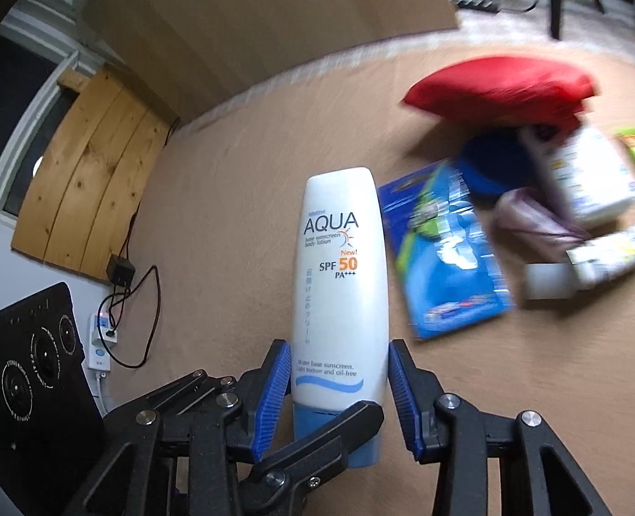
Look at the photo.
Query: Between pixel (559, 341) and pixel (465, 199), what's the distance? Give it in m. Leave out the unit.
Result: 0.103
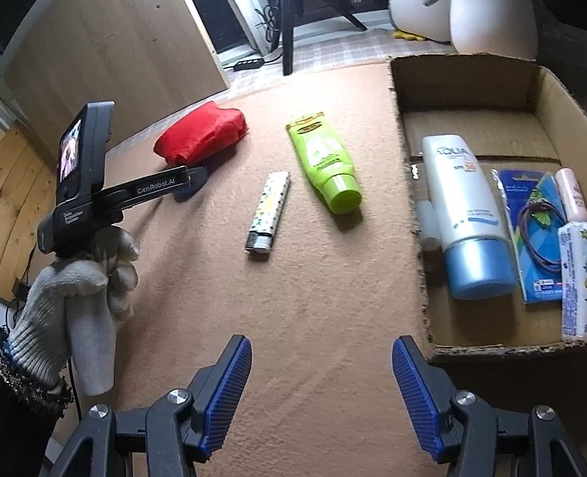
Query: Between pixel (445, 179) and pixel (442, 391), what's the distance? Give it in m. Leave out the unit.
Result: 0.153
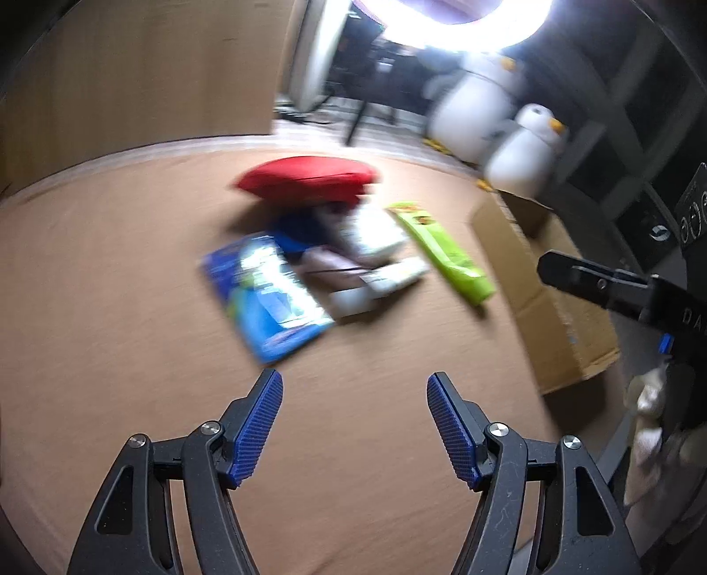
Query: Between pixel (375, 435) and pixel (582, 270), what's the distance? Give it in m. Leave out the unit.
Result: 0.168
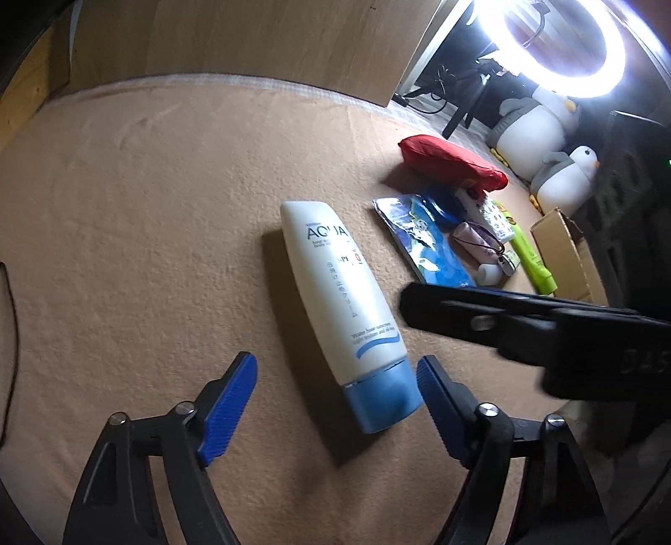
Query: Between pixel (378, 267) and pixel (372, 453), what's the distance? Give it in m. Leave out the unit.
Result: 0.125
